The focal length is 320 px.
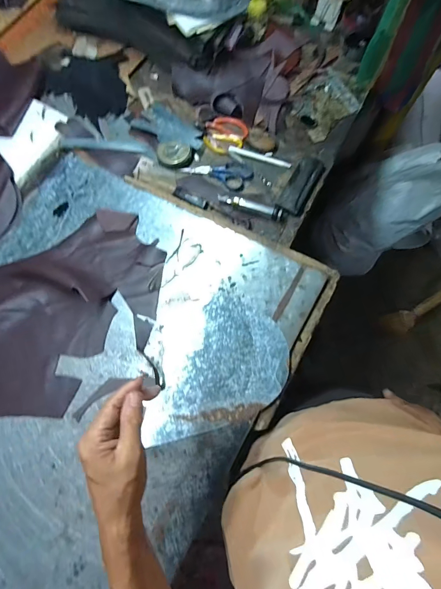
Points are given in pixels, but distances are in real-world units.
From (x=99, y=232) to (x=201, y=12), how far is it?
523 millimetres

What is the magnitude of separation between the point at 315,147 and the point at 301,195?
173 mm

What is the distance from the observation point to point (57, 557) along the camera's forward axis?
0.480 meters

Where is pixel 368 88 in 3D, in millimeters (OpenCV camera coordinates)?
(368, -511, 798)

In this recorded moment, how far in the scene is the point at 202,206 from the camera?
683 millimetres

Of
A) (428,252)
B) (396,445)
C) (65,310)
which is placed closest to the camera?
(396,445)

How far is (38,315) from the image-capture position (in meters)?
0.598

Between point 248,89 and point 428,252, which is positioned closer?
point 248,89

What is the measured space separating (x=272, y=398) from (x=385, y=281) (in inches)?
52.51

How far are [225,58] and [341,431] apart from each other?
2.916ft

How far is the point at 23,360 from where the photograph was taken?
0.574m

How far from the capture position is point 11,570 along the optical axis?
1.563 ft

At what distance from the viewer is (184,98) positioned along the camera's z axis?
2.603 feet

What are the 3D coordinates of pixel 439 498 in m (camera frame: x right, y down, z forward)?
(0.162, 0.150, 0.237)

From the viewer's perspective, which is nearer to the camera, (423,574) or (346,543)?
(423,574)

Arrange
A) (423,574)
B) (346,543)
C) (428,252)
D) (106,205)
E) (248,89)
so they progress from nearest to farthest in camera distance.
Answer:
(423,574) < (346,543) < (106,205) < (248,89) < (428,252)

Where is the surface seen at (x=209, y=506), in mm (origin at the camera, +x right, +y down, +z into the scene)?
(-17, 325, 492)

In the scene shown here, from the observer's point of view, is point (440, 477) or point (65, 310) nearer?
point (440, 477)

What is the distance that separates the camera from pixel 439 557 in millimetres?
195

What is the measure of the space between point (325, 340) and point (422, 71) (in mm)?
980

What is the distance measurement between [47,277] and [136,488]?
452 millimetres

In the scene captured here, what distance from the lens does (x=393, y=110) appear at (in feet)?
3.193

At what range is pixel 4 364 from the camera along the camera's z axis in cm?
57.0
